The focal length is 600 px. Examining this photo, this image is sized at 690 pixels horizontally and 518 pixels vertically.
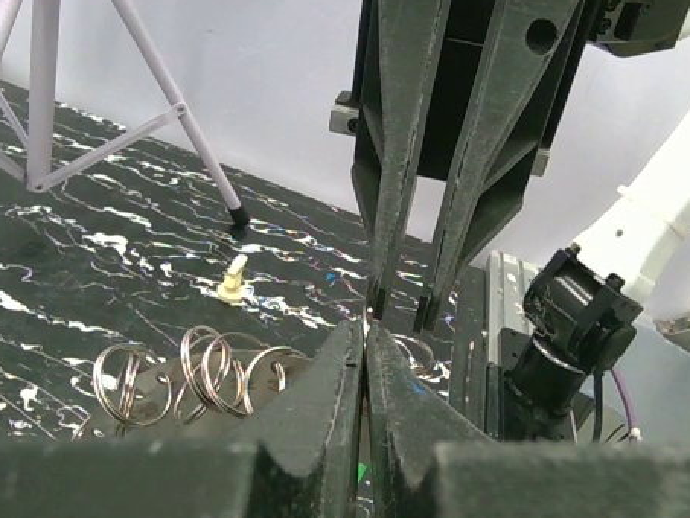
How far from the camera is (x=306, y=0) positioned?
0.709 metres

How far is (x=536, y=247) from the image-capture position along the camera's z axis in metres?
0.811

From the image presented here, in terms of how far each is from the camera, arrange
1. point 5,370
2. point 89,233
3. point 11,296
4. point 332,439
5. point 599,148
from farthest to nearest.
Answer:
1. point 599,148
2. point 89,233
3. point 11,296
4. point 5,370
5. point 332,439

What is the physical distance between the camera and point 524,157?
18.3cm

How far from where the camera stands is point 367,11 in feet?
0.560

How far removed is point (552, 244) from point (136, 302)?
21.52 inches

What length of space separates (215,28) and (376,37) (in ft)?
2.126

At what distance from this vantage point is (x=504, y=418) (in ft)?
1.707

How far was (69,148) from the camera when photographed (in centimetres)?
71.5

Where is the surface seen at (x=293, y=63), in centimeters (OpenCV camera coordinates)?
(-6.4, -24.3, 74.8)

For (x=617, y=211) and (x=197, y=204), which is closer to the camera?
(x=617, y=211)

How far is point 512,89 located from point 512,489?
139 mm

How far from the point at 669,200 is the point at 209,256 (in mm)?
420

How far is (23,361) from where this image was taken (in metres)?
0.424

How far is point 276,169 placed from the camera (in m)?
0.816

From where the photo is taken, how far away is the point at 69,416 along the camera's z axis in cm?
39.6

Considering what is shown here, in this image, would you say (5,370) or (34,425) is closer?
(34,425)

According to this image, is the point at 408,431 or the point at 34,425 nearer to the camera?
the point at 408,431

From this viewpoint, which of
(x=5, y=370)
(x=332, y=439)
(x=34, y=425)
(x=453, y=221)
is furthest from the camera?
(x=5, y=370)

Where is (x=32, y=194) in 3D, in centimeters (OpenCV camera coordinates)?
(-31.0, -6.4, 60.4)

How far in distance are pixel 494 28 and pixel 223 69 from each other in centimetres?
67.2

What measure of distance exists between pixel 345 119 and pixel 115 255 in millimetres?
409

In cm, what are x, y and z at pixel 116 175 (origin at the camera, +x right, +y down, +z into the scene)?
(-25.9, -9.4, 68.8)
